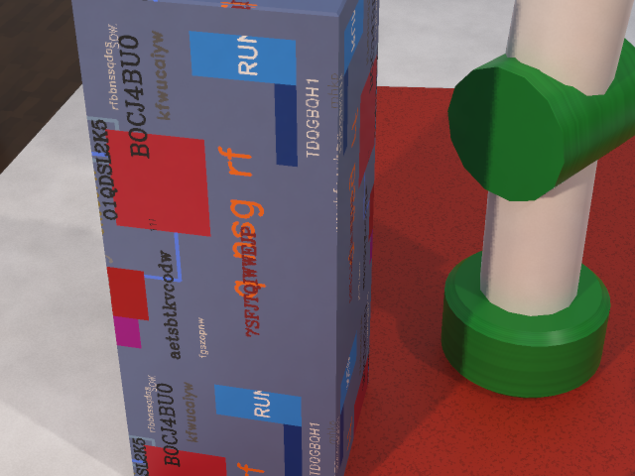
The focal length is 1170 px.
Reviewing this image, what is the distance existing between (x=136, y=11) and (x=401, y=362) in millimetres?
223

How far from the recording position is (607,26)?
39.7cm

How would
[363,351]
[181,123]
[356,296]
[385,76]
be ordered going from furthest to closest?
[385,76], [363,351], [356,296], [181,123]

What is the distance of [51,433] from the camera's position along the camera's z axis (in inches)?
18.44

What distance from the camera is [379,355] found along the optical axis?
1.650ft

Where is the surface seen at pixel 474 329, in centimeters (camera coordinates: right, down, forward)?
(6.3, 3.7, 46.8)

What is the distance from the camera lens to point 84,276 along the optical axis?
1.824 ft

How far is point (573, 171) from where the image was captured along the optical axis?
0.420 meters

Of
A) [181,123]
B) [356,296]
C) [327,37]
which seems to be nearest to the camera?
[327,37]

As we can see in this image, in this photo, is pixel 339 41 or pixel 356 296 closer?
pixel 339 41

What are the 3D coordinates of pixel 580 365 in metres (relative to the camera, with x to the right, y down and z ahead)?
(0.107, 0.052, 0.473)

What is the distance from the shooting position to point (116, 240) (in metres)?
0.381

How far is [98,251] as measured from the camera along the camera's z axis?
57.3 centimetres

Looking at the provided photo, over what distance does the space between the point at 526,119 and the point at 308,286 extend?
0.336 ft

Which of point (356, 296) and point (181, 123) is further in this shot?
point (356, 296)

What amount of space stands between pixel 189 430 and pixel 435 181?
9.65 inches

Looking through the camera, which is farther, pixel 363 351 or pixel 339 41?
pixel 363 351

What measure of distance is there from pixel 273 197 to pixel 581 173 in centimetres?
13.7

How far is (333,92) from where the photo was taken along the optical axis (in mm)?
333

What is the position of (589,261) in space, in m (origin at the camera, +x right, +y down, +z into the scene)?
(0.131, 0.011, 0.560)

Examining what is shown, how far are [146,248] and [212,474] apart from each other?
4.02 inches

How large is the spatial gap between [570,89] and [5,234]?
0.307 m

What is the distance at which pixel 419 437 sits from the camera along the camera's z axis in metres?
0.462
